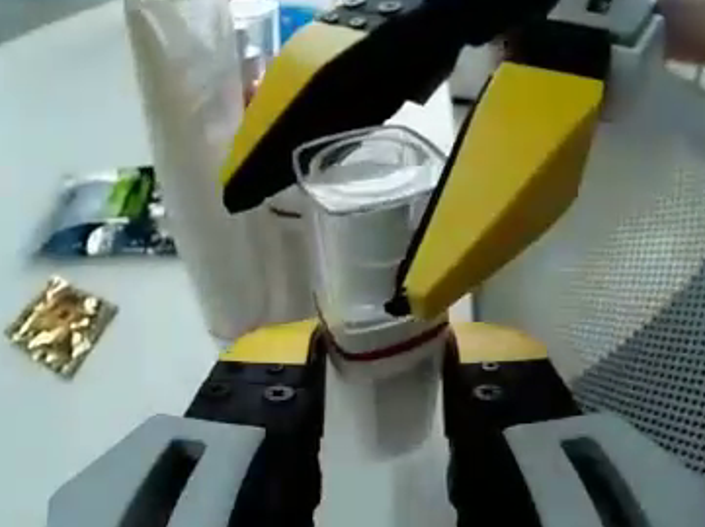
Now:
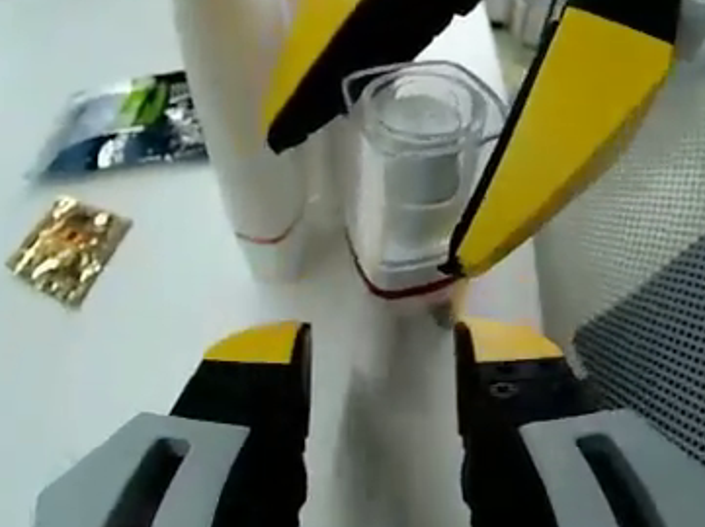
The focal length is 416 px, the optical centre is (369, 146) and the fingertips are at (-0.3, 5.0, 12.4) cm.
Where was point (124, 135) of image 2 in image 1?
[111, 225]
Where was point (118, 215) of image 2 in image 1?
[106, 300]
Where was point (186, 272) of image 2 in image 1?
[166, 356]
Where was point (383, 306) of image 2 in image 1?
[355, 369]
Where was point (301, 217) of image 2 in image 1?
[268, 311]
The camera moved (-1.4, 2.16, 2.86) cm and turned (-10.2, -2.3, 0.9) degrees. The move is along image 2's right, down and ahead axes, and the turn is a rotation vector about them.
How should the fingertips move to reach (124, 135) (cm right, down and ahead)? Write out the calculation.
Match in image 1: (111, 225)
Lens distortion: too large to triangulate
Depth ~ 25.1 cm
Right of the camera ~ -17.0 cm
Down from the camera ~ -0.8 cm
Offset = (right, down, depth) - fingertips = (-17.0, -0.8, 25.1) - (-0.3, 5.0, 12.4) = (-16.7, -5.8, 12.7) cm
Between the fingers? no
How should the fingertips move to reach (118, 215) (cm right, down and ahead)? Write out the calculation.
Match in image 1: (106, 300)
Lens distortion: too large to triangulate
Depth ~ 20.0 cm
Right of the camera ~ -14.2 cm
Down from the camera ~ 3.9 cm
Offset = (right, down, depth) - fingertips = (-14.2, 3.9, 20.0) - (-0.3, 5.0, 12.4) = (-13.9, -1.1, 7.6) cm
Between the fingers? no
